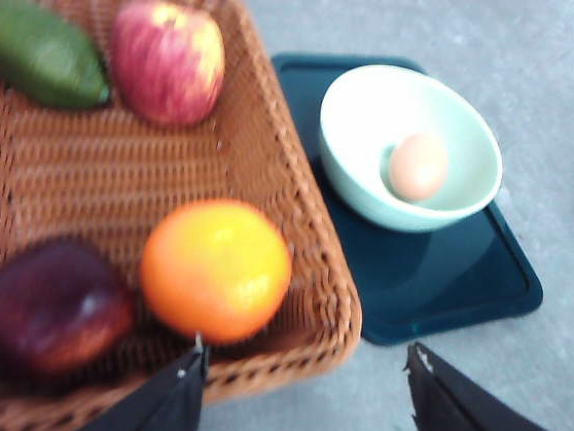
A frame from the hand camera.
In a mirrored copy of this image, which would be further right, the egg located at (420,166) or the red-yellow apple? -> the red-yellow apple
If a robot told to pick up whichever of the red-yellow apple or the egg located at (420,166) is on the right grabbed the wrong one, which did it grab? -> the red-yellow apple
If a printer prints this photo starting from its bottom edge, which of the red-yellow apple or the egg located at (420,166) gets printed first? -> the egg
